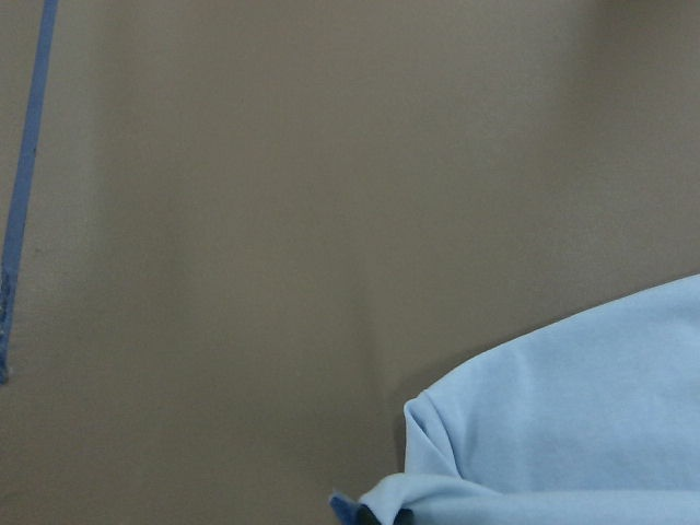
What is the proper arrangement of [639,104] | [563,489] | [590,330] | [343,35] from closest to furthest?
1. [563,489]
2. [590,330]
3. [639,104]
4. [343,35]

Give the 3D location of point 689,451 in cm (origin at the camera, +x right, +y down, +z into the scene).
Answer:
(13.5, 7.4, 20.1)

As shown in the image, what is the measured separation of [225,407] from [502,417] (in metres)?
0.119

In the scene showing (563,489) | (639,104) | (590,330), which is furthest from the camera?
(639,104)

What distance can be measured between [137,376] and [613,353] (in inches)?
8.29

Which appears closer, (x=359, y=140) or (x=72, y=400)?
(x=72, y=400)

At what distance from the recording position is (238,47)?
0.297m

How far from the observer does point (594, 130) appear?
0.259 metres

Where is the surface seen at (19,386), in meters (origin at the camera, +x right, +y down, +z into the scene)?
(-0.153, 0.056, 0.234)

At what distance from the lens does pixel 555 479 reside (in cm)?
20.1

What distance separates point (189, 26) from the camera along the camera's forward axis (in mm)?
306

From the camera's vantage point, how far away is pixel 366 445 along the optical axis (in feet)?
0.700

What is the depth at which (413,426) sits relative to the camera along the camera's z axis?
214mm

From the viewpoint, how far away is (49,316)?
246 millimetres

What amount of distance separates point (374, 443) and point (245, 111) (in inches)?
7.34

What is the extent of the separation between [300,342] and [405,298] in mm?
52

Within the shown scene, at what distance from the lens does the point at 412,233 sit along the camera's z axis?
247mm

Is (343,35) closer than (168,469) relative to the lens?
No

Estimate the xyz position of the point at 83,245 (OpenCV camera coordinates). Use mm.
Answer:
(-135, -10, 258)

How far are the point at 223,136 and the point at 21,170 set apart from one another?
0.113 m

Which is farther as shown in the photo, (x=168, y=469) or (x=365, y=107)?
(x=365, y=107)

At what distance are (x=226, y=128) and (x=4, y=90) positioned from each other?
5.60 inches

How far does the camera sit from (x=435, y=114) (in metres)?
0.271
